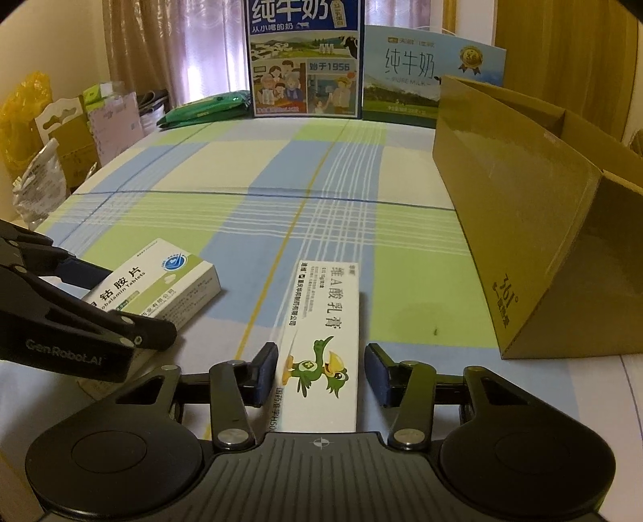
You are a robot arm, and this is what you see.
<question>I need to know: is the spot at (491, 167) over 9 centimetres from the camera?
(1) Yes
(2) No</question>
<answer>1</answer>
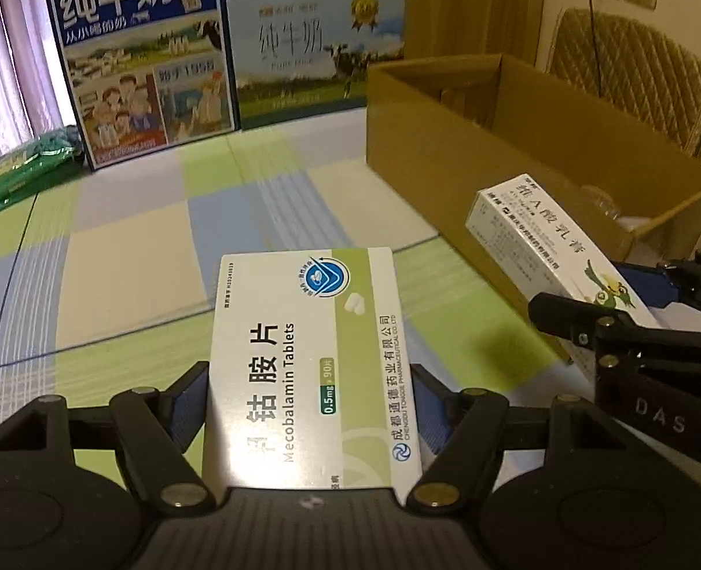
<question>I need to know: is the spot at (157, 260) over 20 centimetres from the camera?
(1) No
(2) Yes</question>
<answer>2</answer>
